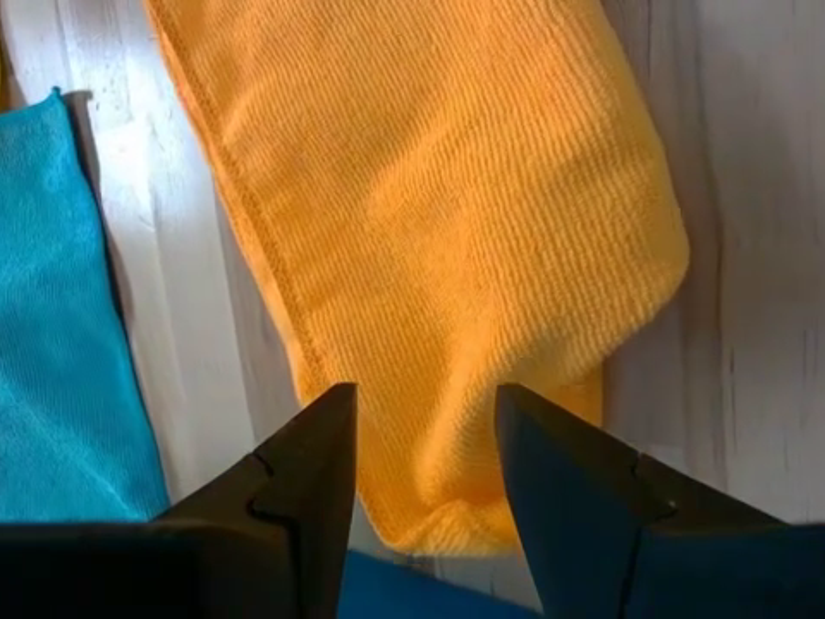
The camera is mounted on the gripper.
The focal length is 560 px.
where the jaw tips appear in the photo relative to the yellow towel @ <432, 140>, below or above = below
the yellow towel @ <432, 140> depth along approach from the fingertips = 0.068 m
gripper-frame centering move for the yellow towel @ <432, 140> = 0.003 m right; 0.048 m up
